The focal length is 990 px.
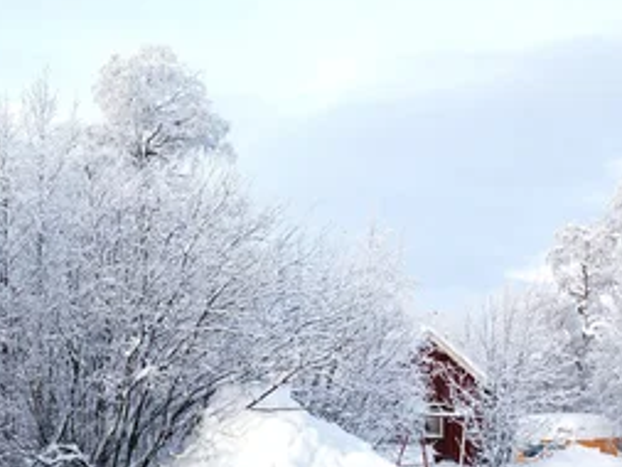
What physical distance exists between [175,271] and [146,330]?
36.6 inches

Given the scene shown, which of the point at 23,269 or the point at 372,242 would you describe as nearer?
the point at 23,269

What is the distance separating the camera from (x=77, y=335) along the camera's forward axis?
13237mm

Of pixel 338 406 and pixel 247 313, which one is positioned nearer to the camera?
pixel 247 313

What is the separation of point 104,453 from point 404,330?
11290 millimetres

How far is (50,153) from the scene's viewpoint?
14418mm

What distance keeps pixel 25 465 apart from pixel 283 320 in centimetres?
468

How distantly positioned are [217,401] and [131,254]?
245 centimetres

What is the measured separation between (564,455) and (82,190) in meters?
15.9

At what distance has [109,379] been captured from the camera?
1291 centimetres

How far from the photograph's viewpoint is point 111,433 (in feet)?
42.7

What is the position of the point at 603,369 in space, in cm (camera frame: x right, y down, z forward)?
(924, 439, 3251)

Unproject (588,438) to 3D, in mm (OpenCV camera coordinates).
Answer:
(9164, 6850, 33612)

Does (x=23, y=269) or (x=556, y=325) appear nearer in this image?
(x=23, y=269)

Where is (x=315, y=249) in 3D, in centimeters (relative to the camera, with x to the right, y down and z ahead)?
(7, 29, 1753)

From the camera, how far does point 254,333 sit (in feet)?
46.8

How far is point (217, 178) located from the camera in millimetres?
14992

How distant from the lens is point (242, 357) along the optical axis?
1428cm

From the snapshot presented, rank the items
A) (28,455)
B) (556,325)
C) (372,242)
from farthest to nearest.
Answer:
1. (556,325)
2. (372,242)
3. (28,455)

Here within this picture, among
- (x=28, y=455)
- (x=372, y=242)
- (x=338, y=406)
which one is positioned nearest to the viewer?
(x=28, y=455)

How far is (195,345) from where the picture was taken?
1366 cm

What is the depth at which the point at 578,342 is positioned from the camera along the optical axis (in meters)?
45.2

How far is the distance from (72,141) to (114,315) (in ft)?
10.6
